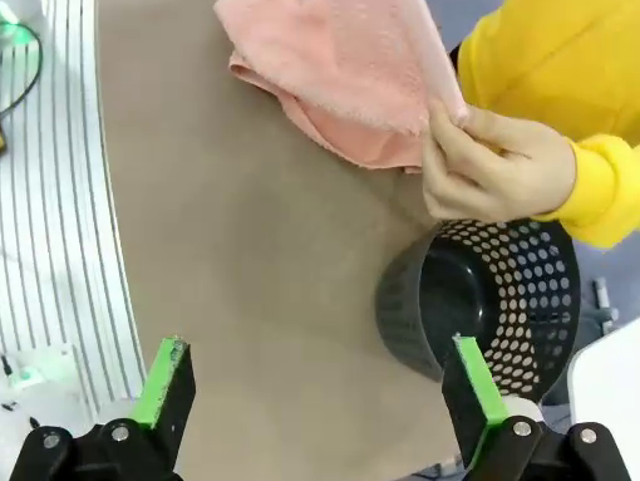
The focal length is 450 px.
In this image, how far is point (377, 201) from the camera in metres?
0.68

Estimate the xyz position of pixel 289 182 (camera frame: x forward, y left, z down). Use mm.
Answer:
(652, 44, -83)

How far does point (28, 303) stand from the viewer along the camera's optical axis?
657 millimetres

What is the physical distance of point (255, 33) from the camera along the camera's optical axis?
596 millimetres

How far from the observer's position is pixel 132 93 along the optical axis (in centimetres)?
61.7

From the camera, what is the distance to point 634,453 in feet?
2.49

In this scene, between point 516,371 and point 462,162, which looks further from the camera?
point 516,371

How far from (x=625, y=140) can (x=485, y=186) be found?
39.5 cm

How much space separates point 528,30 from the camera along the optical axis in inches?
23.16

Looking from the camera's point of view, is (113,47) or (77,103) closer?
(113,47)

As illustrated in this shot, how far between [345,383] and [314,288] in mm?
144

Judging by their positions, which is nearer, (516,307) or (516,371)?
(516,371)

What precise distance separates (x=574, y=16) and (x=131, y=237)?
682mm

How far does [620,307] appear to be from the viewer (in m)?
1.85

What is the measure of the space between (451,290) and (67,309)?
62.7 cm

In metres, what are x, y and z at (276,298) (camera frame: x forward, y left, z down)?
(0.622, 0.059, 0.080)

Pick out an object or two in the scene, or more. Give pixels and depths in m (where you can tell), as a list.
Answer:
- towel (352,47)
- basket (490,299): 0.675 m

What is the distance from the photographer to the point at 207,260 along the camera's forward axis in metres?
0.61
